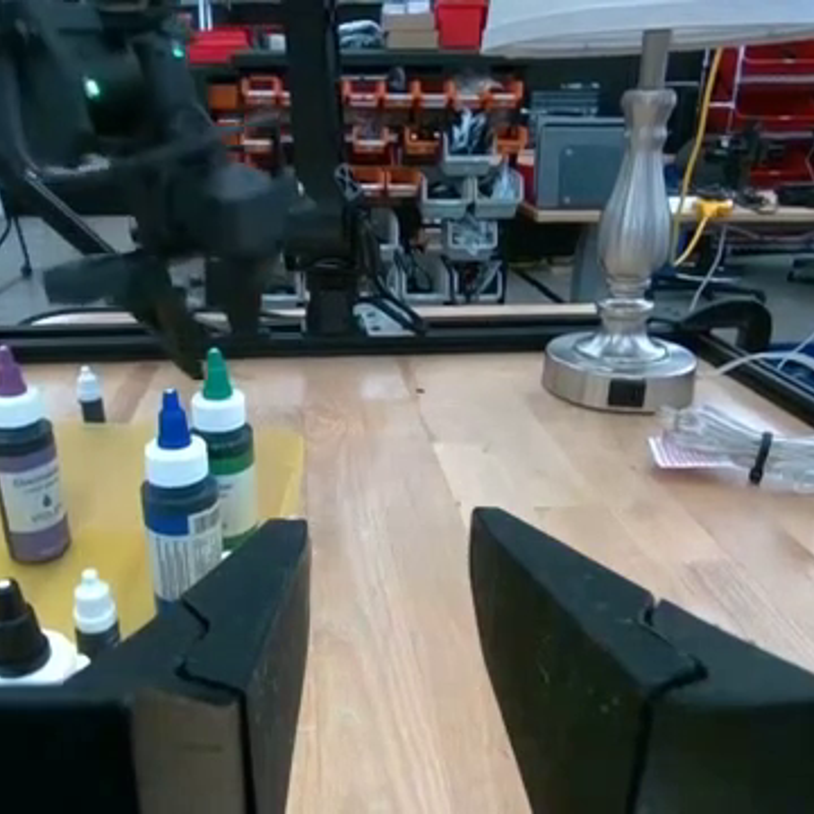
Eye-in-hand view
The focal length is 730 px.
How far away is the purple bottle at (16, 437) from the hand's fingertips? Report lengths in millimetres. Just the number.
313
The green-tipped bottle at (218, 405) or the blue-tipped bottle at (177, 489) — which is the hand nearer to?
blue-tipped bottle
